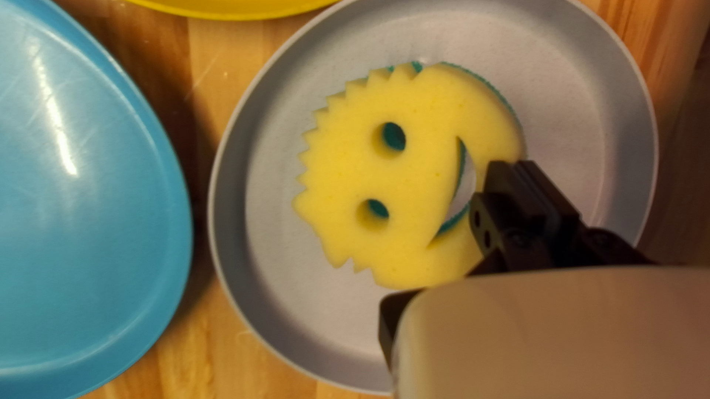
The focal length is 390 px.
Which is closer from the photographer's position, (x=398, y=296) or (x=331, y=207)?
(x=398, y=296)

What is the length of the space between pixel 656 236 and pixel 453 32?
20.6cm

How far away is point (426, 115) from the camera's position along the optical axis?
6.23 inches

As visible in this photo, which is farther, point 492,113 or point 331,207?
point 331,207

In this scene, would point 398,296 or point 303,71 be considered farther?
point 303,71

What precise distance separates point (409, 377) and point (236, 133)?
0.504 feet

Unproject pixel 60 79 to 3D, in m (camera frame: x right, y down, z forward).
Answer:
(-0.138, -0.056, 0.187)

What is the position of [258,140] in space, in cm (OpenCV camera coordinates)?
(-4.9, -3.0, 20.9)

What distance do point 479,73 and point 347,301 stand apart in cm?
15.8

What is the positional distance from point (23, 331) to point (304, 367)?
16.8cm

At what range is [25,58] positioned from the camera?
182 millimetres

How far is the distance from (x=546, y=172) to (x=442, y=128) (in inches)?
4.52

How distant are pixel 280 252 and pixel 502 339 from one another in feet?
0.60

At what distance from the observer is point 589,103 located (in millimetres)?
224

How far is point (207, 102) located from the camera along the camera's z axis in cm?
20.2

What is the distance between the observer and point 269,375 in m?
0.27

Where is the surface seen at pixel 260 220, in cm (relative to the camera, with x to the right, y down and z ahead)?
(-5.2, 1.4, 22.7)

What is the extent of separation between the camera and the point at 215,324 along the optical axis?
0.25 m

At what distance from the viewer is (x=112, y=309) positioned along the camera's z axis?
0.768ft

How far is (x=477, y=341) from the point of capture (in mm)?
67

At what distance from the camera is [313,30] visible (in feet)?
0.58

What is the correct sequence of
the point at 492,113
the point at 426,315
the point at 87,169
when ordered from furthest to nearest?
the point at 87,169 → the point at 492,113 → the point at 426,315

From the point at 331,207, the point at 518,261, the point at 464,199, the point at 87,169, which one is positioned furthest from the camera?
the point at 464,199
